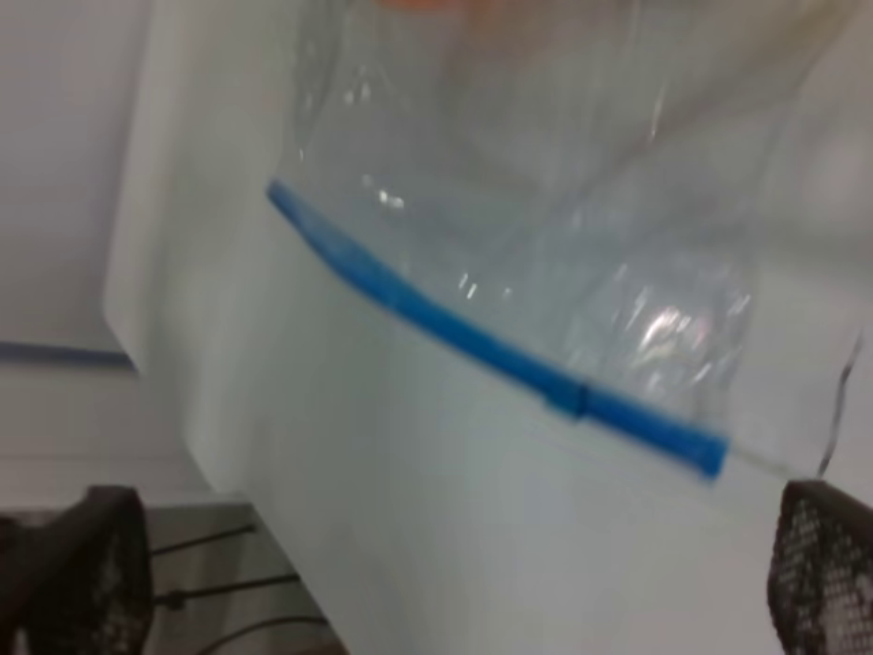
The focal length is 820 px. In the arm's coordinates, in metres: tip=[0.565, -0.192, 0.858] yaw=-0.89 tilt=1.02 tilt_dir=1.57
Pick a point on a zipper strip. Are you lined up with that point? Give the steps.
Zipper strip: pixel (478, 348)
Spot straight below the gripper: right of the picture
Gap right in the picture ≈ -0.173 m
Gap up in the picture ≈ 0.066 m
Picture right, in the arm's axes = (cos(yaw), sin(yaw)) = (cos(-0.89), sin(-0.89)) = (0.629, -0.777)
Picture up, in the arm's axes = (-sin(yaw), cos(yaw)) = (0.777, 0.629)
Move = gap right · picture right + gap up · picture up = -0.173 · (0.629, -0.777) + 0.066 · (0.777, 0.629) = (-0.058, 0.176) m
New position = tip + move = (0.565, -0.192) + (-0.058, 0.176) = (0.507, -0.016) m
Distance to move = √((-0.058)² + 0.176²) = 0.185 m
Lined up (within 0.02 m)? 0.185 ≥ 0.02, so no
